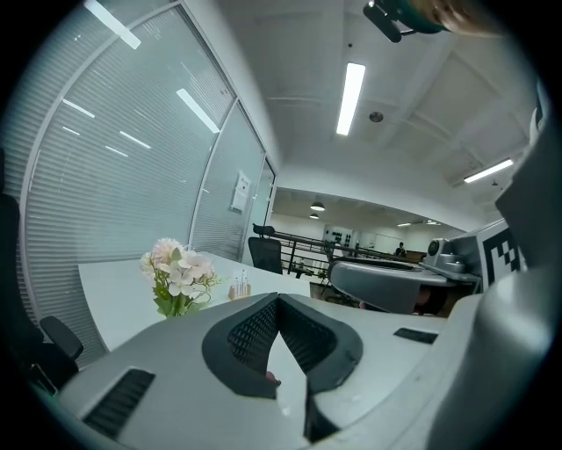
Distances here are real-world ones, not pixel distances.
The vector from point column 382, row 289 to point column 273, row 182 has a length of 3.19 m.
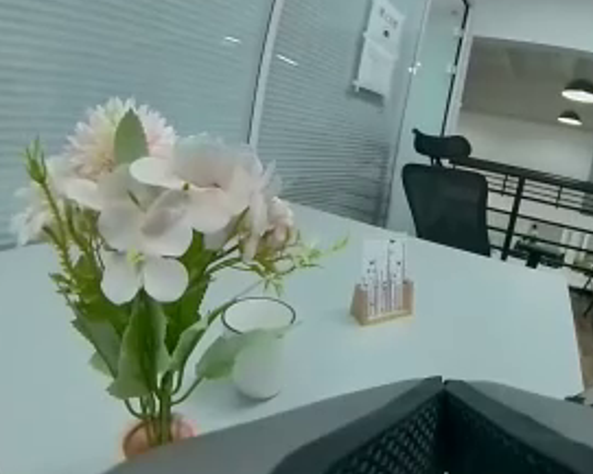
The vector from point column 537, row 3 to point column 508, row 147 has a length of 2.11 m.
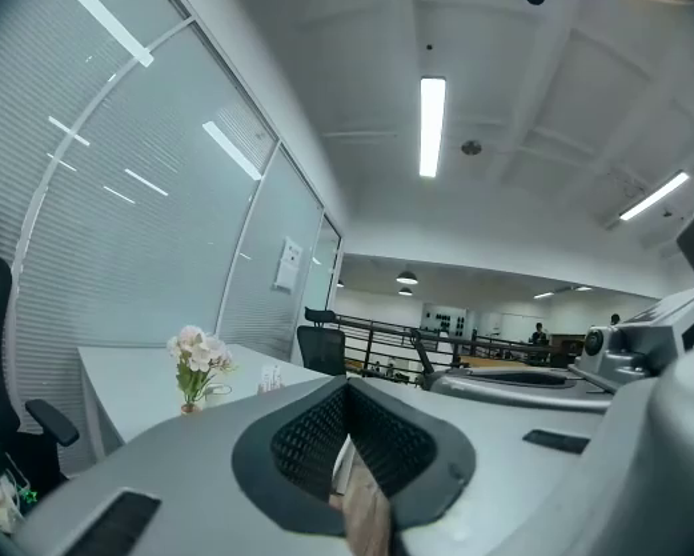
The vector from point column 417, row 146 to point column 264, row 223 has a length of 2.48 m.
